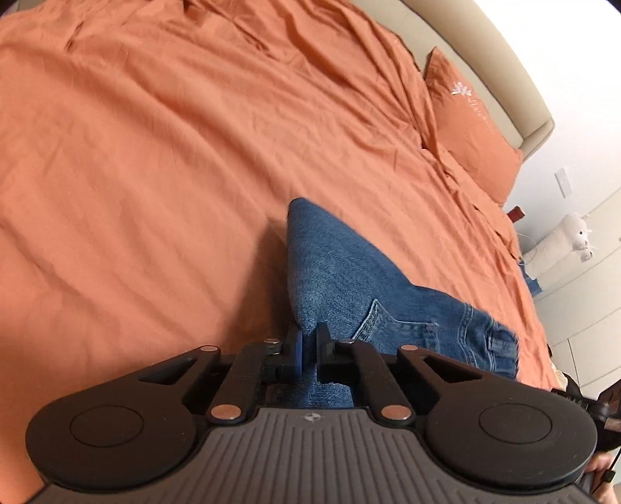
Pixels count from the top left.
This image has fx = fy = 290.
1. Camera-wise, pixel x=181, y=60 or the white plush toy at x=559, y=244, which is closer? Answer in a sentence.
Comparing pixel x=181, y=60 and the white plush toy at x=559, y=244, the smaller distance from the camera belongs to pixel x=181, y=60.
2. Could you estimate how far pixel x=510, y=242 is from the camera in centimetres? Round it. Answer in a sentence.
Relative to the camera, pixel x=510, y=242 sits at a depth of 95 cm.
3. what's the real distance the orange bed sheet at x=136, y=155 to the white plush toy at x=559, y=244
Answer in centimetres. Round it. Answer in a sentence.
The white plush toy at x=559, y=244 lies at a distance from the orange bed sheet at x=136, y=155 of about 199 cm.
4. I want to know how far pixel x=372, y=414 is from the orange pillow at x=466, y=124. Answer in centimetres. Round it. Answer in a sentence.
In the real scene, pixel x=372, y=414 and the orange pillow at x=466, y=124 are separated by 111 cm, point to point.
